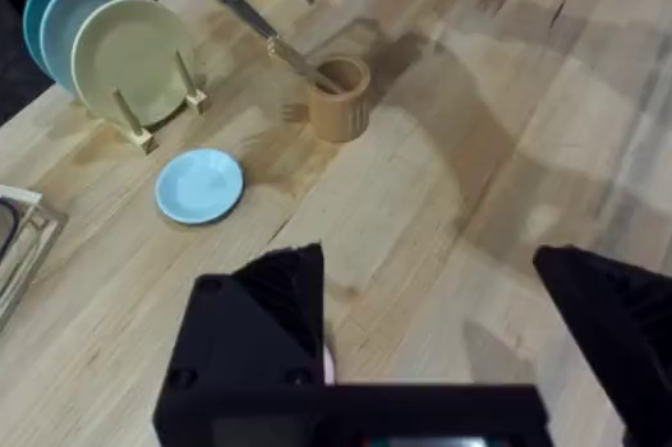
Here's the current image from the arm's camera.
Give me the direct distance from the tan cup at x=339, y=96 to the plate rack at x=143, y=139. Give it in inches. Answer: 7.5 inches
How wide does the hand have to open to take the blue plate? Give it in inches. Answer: 3.2 inches
